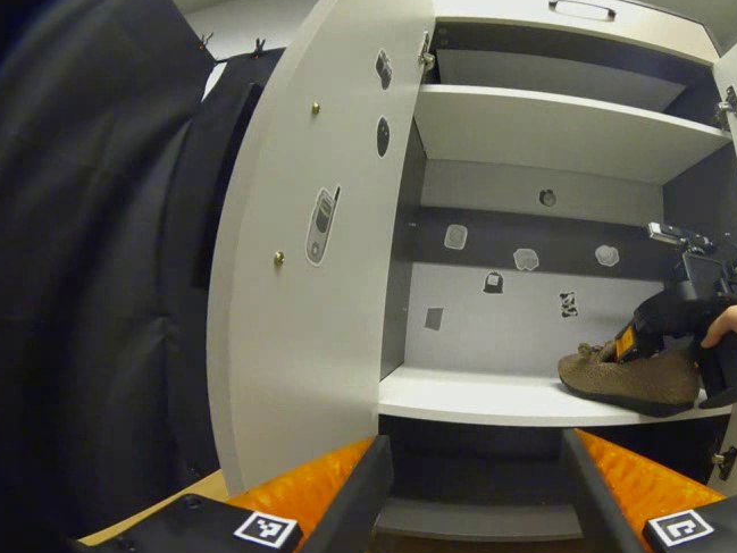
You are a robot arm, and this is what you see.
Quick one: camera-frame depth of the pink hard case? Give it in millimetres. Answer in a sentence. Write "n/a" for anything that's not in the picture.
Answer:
n/a
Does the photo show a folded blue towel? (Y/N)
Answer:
N.
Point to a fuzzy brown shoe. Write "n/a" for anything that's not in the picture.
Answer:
(641, 384)
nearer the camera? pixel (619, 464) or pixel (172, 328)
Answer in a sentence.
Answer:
That's pixel (619, 464).
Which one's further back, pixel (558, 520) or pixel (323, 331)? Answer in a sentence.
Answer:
It would be pixel (558, 520).
